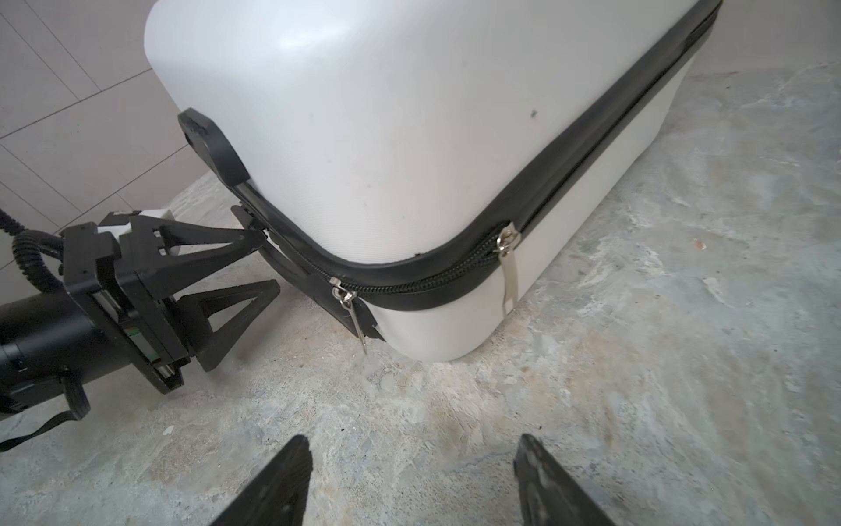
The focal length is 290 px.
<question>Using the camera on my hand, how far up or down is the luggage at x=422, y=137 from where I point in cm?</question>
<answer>up 8.4 centimeters</answer>
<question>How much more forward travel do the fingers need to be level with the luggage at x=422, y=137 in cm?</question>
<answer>~4.0 centimeters</answer>
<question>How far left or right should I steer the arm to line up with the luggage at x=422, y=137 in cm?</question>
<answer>right 0.7 centimeters</answer>
